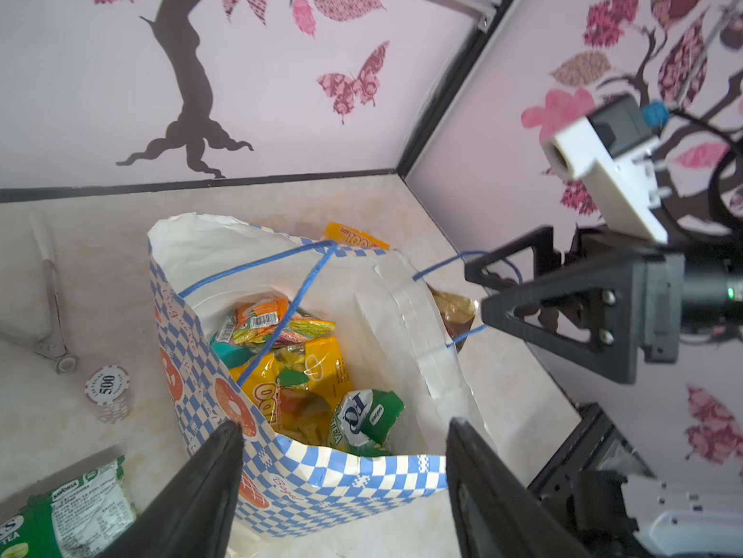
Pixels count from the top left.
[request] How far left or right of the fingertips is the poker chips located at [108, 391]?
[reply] Estimate: 24.6 cm to the left.
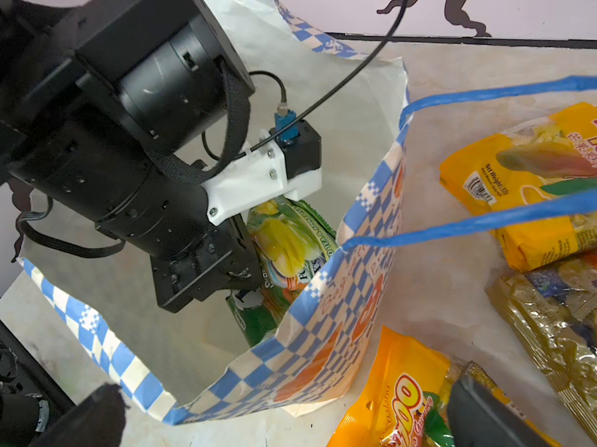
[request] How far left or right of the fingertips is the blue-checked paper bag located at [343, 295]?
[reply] Estimate: 3.3 cm to the right.
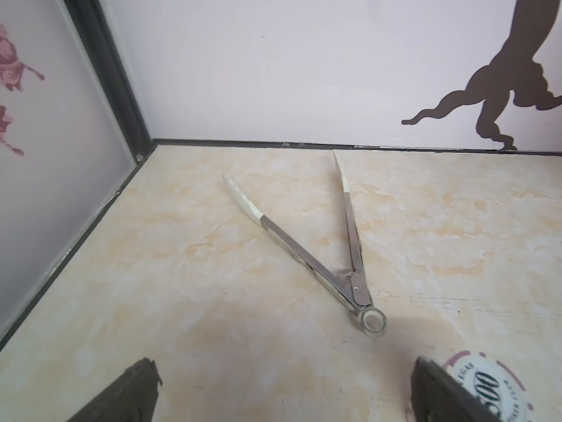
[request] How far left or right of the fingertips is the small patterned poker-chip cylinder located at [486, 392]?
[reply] Estimate: 10.5 cm to the right.
